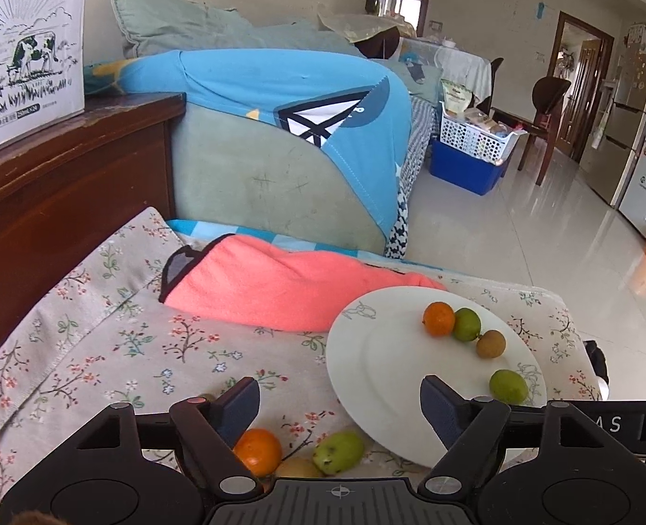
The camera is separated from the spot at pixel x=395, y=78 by 36.7 cm.
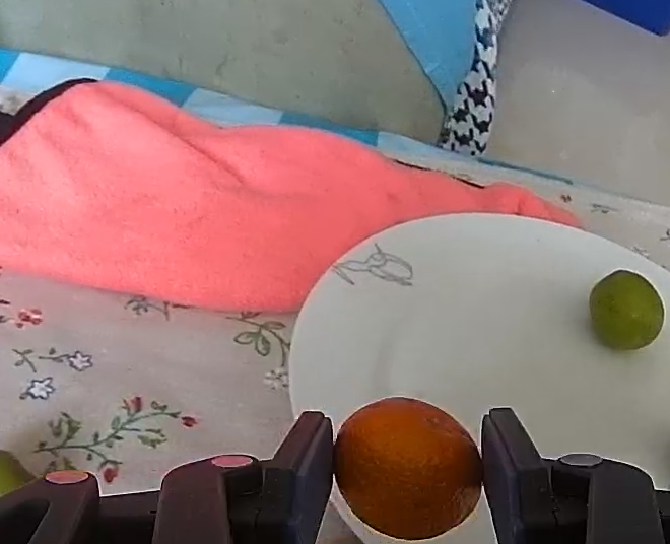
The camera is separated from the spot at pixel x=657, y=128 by 123.9 cm.
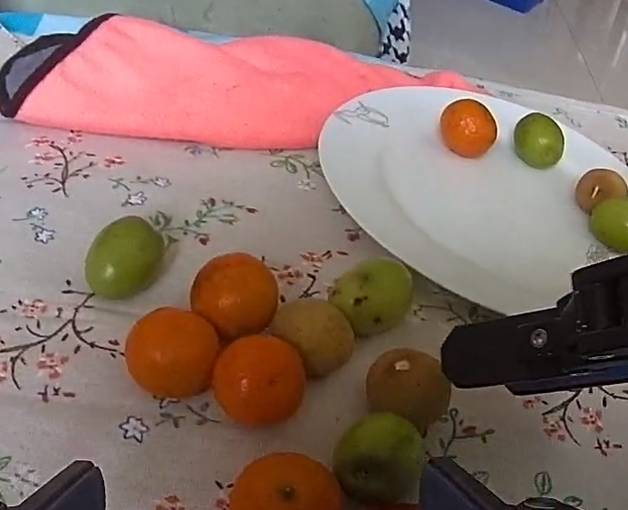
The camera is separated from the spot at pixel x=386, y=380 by 22.1 cm.
